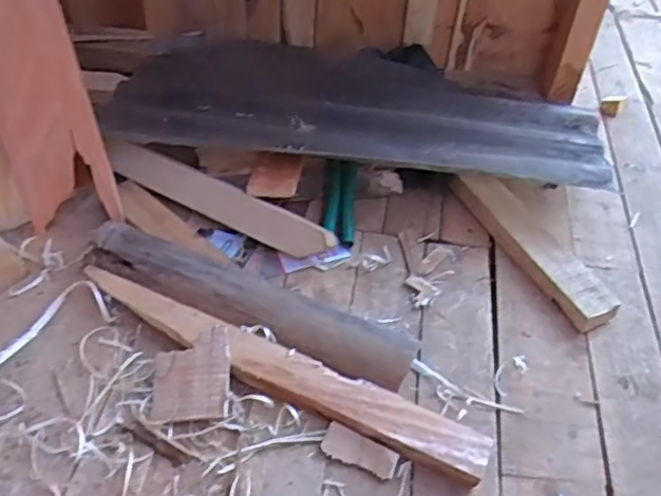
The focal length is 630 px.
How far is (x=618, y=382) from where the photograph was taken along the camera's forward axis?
72.8cm

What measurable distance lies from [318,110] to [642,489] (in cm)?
67.8

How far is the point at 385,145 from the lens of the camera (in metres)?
0.91

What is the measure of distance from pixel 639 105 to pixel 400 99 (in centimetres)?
48.1

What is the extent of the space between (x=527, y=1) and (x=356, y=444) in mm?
783

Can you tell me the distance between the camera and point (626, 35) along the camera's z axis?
136.6cm

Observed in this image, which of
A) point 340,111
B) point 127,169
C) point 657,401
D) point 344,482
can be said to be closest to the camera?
point 344,482

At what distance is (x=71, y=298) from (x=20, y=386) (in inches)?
4.81

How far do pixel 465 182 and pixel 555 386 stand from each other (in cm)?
33.7

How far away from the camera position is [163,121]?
0.94 m

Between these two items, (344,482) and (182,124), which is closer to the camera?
(344,482)

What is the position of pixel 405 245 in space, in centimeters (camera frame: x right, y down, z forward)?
(10.4, -0.4, 86.8)

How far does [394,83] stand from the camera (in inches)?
40.54

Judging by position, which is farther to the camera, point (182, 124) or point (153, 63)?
point (153, 63)

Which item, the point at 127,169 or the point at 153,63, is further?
the point at 153,63

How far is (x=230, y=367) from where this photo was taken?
27.21 inches

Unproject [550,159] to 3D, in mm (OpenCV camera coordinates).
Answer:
(320, -128, 911)

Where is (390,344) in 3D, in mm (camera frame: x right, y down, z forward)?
(69, 111, 721)

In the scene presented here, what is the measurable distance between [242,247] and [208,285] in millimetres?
115

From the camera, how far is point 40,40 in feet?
2.46

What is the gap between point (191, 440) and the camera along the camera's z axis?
25.99 inches

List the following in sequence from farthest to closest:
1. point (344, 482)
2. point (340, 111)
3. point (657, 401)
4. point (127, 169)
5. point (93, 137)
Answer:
point (340, 111) > point (127, 169) > point (93, 137) > point (657, 401) > point (344, 482)

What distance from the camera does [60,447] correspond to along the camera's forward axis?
0.64m
